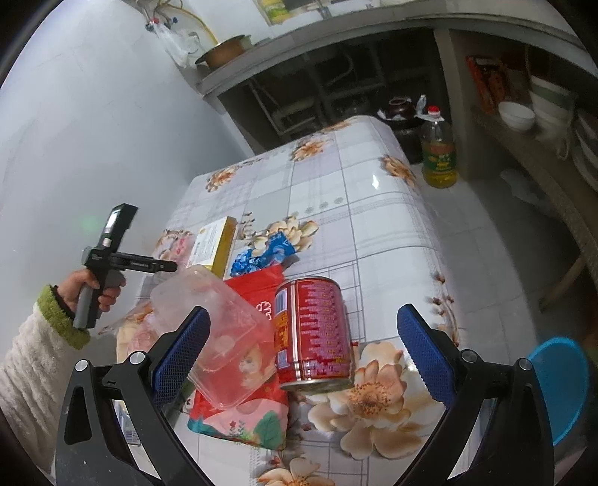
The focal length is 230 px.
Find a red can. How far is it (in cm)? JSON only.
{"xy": [312, 346], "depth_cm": 15.5}
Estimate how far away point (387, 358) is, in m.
0.176
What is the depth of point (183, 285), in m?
0.231
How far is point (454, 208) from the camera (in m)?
0.764
